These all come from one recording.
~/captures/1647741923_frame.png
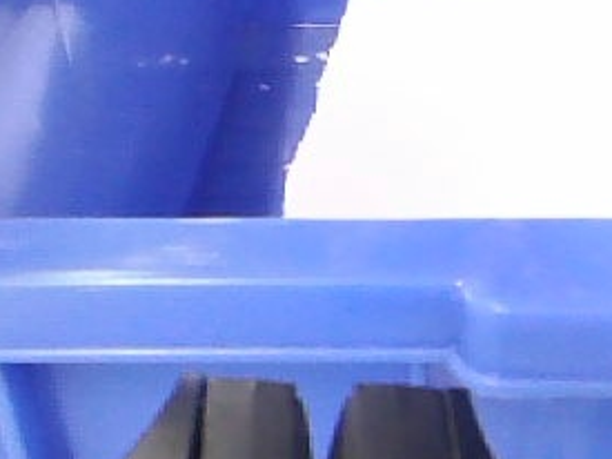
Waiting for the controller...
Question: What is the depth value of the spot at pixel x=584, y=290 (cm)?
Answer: Approximately 14.1cm

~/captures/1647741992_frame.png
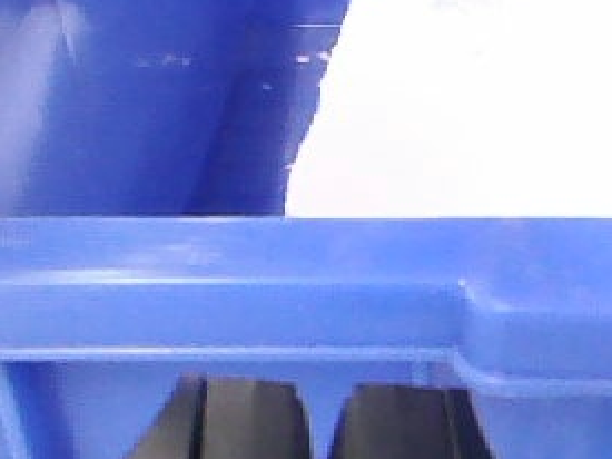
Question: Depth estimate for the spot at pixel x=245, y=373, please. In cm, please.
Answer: Approximately 16.2cm

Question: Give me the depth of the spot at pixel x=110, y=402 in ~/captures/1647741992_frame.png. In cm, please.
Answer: Approximately 17.8cm

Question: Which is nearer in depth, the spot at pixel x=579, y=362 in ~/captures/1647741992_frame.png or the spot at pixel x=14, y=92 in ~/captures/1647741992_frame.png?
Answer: The spot at pixel x=579, y=362 in ~/captures/1647741992_frame.png

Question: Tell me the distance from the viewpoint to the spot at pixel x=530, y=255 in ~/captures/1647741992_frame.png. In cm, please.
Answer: Approximately 14.9cm

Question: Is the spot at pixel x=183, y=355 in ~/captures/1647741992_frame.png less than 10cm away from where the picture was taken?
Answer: No

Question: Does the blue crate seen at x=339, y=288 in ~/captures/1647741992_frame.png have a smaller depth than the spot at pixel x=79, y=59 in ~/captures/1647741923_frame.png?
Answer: Yes

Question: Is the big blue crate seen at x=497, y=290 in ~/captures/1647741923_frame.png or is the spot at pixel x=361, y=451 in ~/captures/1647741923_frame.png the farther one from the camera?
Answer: The big blue crate seen at x=497, y=290 in ~/captures/1647741923_frame.png

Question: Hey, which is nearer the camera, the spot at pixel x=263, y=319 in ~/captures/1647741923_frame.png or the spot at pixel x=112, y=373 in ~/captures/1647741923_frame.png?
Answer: The spot at pixel x=263, y=319 in ~/captures/1647741923_frame.png

